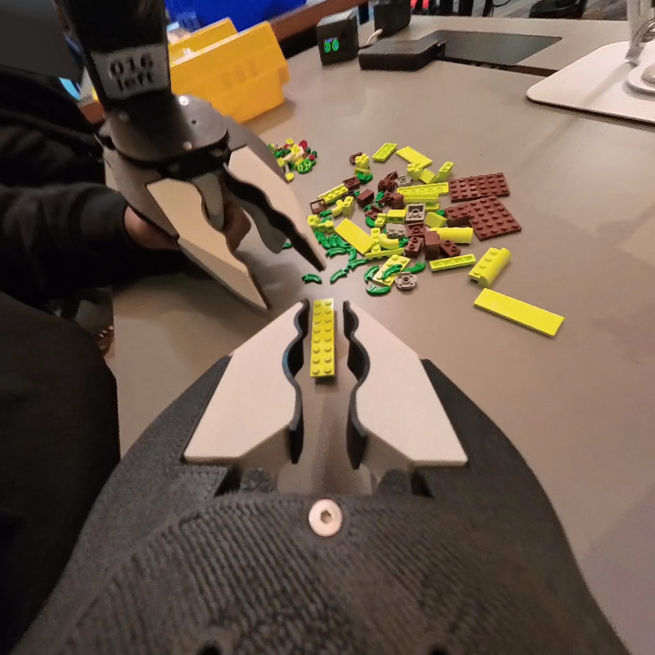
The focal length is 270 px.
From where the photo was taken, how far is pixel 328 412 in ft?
0.573

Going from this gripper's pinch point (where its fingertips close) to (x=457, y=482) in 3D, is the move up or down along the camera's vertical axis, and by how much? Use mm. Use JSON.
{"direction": "down", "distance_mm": 48}

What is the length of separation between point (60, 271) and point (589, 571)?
0.455 m

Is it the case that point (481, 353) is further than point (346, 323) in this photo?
Yes

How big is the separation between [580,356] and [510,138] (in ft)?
0.849

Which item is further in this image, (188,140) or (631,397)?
(188,140)

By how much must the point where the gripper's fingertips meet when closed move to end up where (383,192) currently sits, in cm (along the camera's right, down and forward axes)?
(5.9, -12.5, 13.3)

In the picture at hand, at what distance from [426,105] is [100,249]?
0.438 metres

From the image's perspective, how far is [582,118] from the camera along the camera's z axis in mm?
282

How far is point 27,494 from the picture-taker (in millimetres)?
158

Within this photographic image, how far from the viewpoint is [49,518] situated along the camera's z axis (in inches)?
6.18

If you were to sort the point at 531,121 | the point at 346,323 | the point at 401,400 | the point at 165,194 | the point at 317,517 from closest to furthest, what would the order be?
the point at 317,517
the point at 401,400
the point at 346,323
the point at 165,194
the point at 531,121

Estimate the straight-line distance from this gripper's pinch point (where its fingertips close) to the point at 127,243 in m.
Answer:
0.234

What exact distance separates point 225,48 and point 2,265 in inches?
16.54

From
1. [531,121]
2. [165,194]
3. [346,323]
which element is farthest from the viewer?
[531,121]

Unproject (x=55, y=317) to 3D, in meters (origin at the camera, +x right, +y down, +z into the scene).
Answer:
(-0.244, -0.009, 0.246)

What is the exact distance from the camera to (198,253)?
0.161 metres

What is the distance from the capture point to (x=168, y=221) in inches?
6.36

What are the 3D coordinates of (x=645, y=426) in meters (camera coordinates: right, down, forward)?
(0.156, 0.049, 0.135)

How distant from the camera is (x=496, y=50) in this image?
0.424 m

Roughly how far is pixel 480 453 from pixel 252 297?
5.42 inches

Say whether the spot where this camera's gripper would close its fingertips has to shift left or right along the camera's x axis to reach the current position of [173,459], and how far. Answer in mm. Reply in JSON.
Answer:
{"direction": "left", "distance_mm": 35}

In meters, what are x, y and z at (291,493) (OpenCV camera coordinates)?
(-0.020, 0.093, 0.154)

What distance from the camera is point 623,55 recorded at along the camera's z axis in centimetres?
32.4

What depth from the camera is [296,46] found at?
69.9 cm

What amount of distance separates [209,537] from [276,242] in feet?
0.655

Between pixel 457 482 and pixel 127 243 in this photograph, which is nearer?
pixel 457 482
